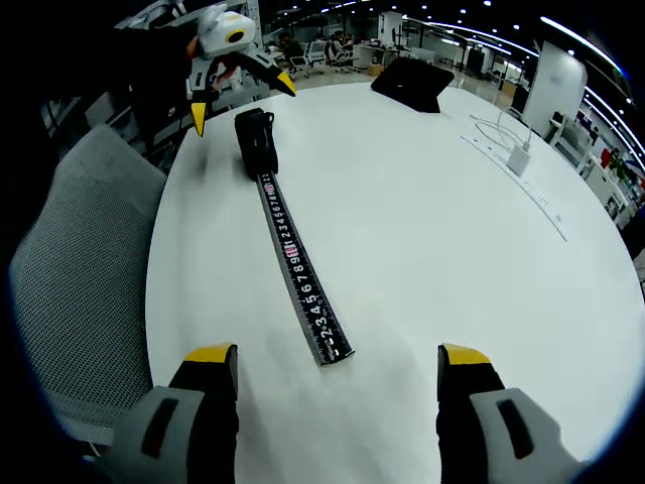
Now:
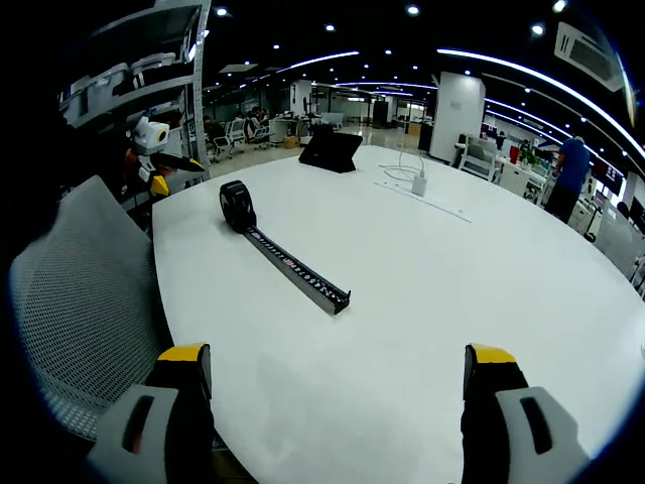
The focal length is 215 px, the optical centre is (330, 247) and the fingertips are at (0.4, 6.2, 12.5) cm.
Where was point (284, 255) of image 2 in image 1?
[285, 220]
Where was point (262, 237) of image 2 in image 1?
[275, 190]
